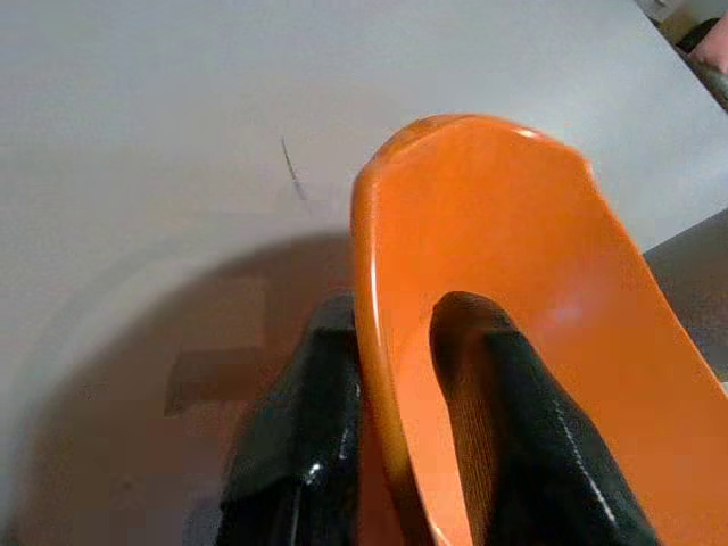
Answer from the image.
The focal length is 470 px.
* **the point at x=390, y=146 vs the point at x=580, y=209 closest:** The point at x=390, y=146
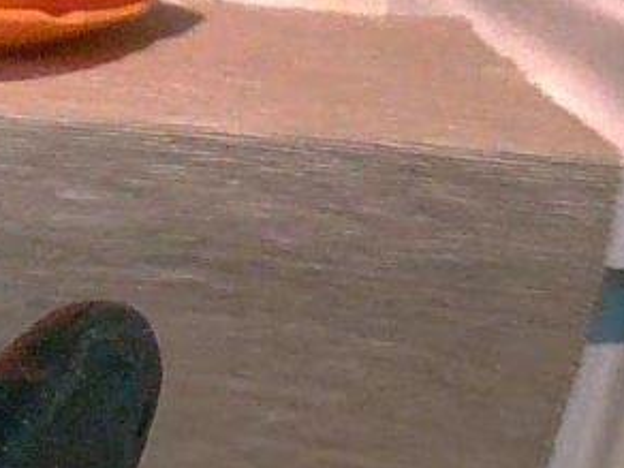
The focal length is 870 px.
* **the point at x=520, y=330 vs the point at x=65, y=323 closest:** The point at x=65, y=323
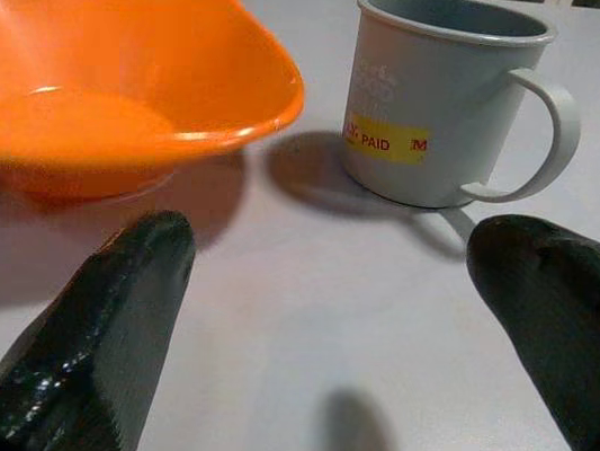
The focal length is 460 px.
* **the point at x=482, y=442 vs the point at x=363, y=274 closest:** The point at x=482, y=442
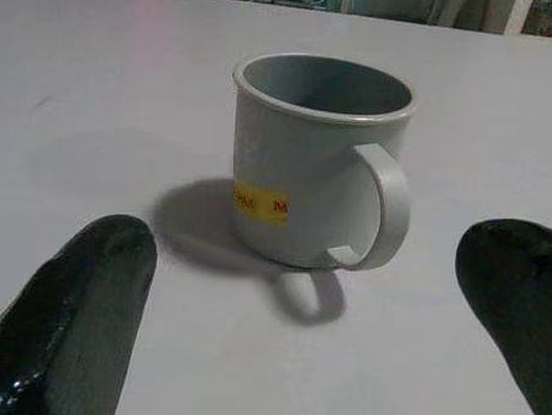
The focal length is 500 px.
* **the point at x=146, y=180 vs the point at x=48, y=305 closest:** The point at x=48, y=305
